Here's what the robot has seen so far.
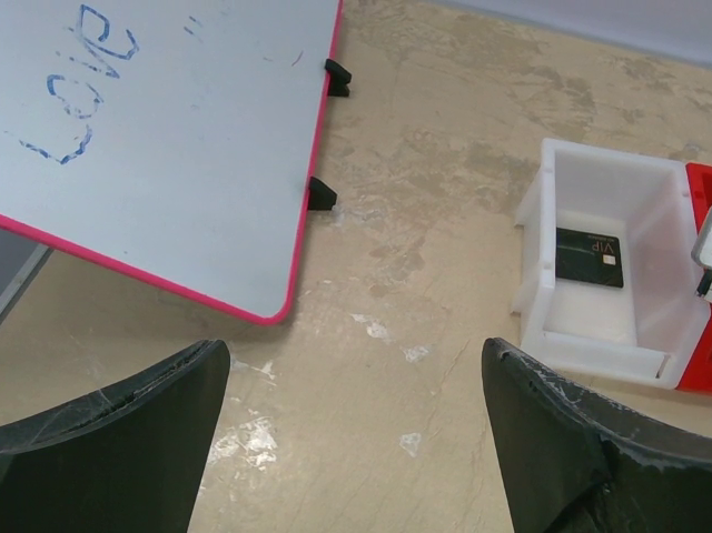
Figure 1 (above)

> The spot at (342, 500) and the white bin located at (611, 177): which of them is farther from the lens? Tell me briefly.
The white bin located at (611, 177) sits farther back.
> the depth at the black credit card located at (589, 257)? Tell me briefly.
Looks like 42.3 cm.
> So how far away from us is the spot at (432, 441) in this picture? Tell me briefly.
The camera is 35.0 cm from the spot at (432, 441).
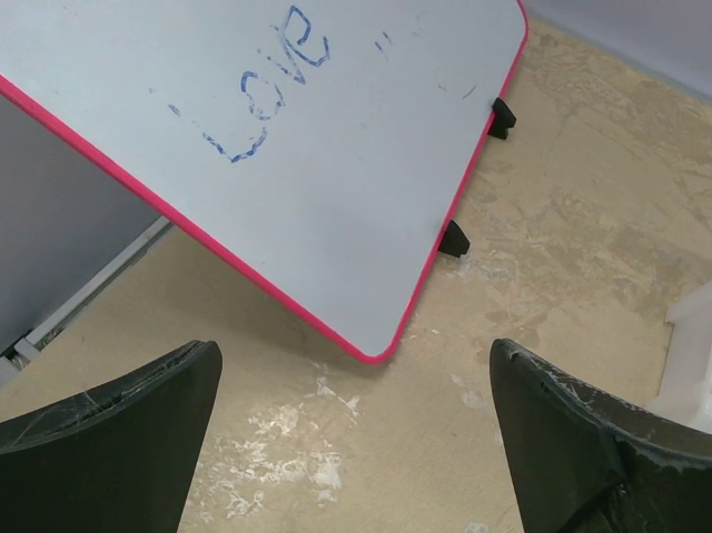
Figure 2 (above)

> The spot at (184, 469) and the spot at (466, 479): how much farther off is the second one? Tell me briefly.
Roughly 21.3 cm farther from the camera.
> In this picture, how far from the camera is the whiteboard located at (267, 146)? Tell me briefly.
Estimated at 28.9 cm.
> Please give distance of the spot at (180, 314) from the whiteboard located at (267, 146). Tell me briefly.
They're about 17.1 cm apart.
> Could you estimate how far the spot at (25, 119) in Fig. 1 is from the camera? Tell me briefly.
It's roughly 27.2 cm from the lens.
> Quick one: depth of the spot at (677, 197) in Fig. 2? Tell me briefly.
Roughly 45.5 cm.
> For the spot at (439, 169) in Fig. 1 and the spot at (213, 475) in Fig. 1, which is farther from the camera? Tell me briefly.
The spot at (439, 169) in Fig. 1 is the farther one.
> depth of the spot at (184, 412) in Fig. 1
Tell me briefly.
The spot at (184, 412) in Fig. 1 sits about 11.6 cm away.
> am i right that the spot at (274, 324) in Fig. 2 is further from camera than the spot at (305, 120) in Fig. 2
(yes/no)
yes
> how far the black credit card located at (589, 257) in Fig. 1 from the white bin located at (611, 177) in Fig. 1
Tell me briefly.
My estimate is 7.1 cm.
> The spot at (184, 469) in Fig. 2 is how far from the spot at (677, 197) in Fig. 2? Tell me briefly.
Best guess: 50.5 cm.
